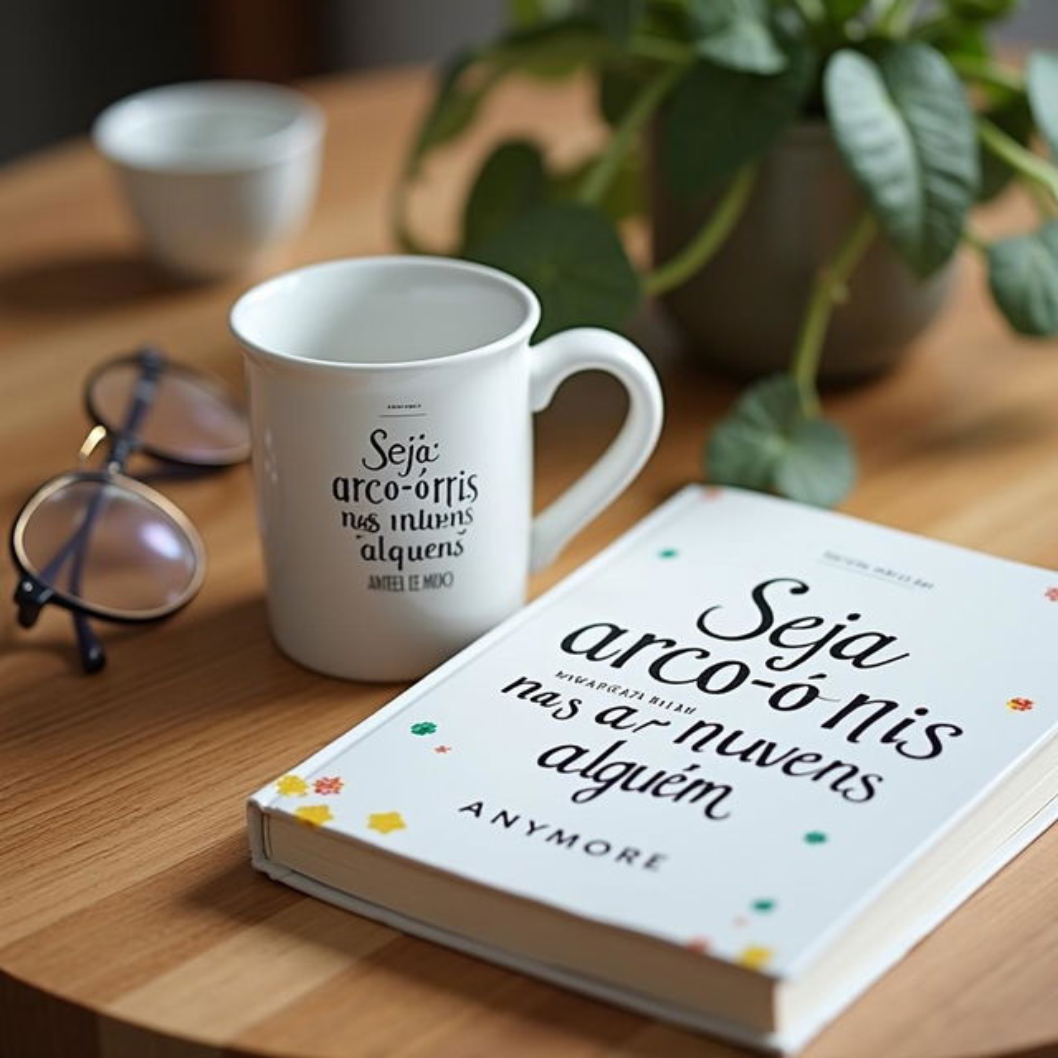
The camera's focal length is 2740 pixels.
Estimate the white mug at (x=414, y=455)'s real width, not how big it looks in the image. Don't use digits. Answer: Ten centimetres
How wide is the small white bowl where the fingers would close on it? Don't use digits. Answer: Eight centimetres
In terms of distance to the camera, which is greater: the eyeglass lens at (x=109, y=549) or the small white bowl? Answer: The small white bowl
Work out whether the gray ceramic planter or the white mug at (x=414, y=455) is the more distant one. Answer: The gray ceramic planter
